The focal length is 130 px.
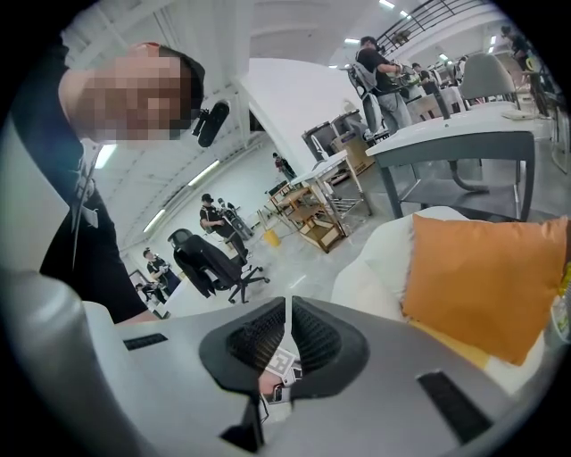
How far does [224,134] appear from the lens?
3.030 meters

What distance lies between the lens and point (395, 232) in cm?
45.1

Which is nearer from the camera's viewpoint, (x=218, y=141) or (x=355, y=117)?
(x=355, y=117)

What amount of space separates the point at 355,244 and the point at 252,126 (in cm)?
405.7

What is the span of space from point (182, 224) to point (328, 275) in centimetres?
467.4

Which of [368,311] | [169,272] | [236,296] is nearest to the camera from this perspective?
[368,311]

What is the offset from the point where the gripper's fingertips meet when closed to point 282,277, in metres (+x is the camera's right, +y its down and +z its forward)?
(-0.083, 0.518, 1.490)

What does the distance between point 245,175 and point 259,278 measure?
3.342 meters

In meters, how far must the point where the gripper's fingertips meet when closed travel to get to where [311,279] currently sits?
1.257

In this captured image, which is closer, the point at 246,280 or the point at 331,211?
the point at 331,211

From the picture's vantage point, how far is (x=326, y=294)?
101.8cm

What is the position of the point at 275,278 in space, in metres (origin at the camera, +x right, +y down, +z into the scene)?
(-0.187, 0.614, 1.681)

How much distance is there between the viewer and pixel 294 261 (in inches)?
68.01

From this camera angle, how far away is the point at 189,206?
12.169ft

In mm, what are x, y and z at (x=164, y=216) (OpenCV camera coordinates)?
(-4153, -461, 3539)

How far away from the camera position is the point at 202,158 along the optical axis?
3.284 m

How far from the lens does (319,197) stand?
1323 mm

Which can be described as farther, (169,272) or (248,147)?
(248,147)

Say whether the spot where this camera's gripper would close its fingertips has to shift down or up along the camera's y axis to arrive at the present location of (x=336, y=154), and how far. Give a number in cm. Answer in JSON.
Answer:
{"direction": "up", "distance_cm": 87.5}

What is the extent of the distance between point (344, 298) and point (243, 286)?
1.503m

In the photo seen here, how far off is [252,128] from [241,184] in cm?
171.3

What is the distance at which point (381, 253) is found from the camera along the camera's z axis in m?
0.460

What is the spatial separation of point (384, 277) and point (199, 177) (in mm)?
4720

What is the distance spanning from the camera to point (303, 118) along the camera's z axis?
88.03 inches

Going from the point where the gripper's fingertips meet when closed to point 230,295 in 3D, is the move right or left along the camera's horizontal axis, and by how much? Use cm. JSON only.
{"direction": "left", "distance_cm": 92.4}

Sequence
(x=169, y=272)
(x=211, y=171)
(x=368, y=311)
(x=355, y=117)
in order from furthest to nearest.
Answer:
(x=211, y=171) → (x=169, y=272) → (x=355, y=117) → (x=368, y=311)

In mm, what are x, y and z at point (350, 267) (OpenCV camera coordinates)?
(246, 151, 516)
